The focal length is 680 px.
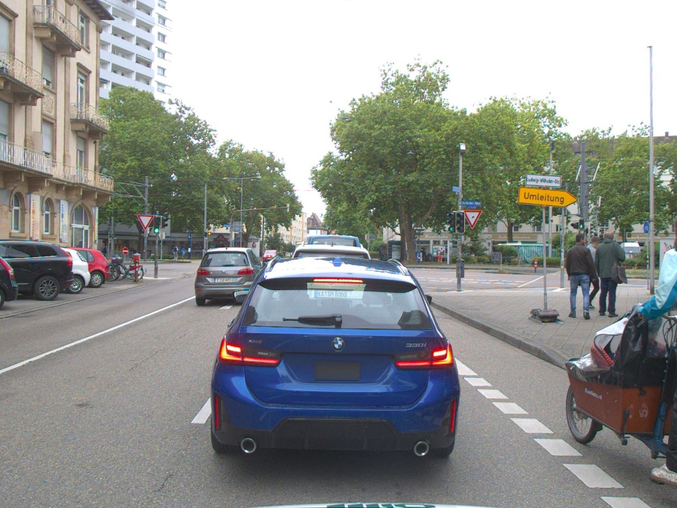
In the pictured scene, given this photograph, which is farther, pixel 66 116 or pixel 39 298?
pixel 66 116

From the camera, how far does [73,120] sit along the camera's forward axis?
38838mm

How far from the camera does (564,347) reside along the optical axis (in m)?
10.6

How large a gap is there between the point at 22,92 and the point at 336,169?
45123 millimetres

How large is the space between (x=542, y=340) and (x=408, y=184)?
195 feet

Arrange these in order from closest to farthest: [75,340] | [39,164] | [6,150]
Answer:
[75,340] < [6,150] < [39,164]

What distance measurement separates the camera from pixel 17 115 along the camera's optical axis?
105 ft

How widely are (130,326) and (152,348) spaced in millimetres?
3667

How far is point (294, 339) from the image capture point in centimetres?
428

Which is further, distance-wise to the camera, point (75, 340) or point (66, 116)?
point (66, 116)

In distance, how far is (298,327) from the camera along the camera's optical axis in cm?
428

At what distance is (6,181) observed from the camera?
30.7 metres

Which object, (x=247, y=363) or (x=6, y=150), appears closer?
(x=247, y=363)

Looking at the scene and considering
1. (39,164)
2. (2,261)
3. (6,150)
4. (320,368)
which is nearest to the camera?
(320,368)

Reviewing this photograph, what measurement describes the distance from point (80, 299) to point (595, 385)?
63.7 feet

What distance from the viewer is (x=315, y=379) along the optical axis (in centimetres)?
431

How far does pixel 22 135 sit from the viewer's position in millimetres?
32596

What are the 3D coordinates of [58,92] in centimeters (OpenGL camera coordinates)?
(-1508, 829, -3686)

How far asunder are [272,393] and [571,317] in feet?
38.3

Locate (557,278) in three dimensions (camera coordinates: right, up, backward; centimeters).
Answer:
(1211, -128, -3758)

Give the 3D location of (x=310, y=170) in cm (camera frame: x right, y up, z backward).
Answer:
(-308, 865, -7462)

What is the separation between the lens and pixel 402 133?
230 ft

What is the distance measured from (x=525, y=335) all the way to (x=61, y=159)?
3194 cm
